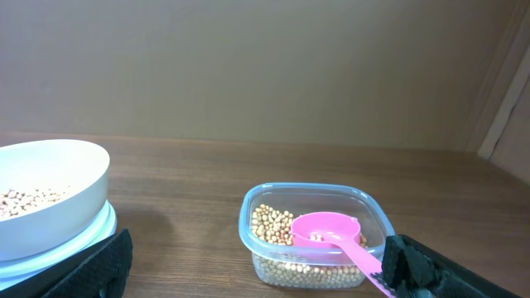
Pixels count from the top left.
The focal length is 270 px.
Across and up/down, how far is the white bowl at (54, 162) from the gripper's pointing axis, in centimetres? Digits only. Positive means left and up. [27.7, -9.2]
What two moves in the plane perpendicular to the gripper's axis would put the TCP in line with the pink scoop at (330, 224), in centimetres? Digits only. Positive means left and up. [-7.8, -13.9]
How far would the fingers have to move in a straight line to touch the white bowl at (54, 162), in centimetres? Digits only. 37.7
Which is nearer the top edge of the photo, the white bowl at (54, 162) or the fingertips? the white bowl at (54, 162)
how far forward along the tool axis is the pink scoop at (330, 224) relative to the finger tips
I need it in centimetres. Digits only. 17.6
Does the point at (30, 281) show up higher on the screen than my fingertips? no
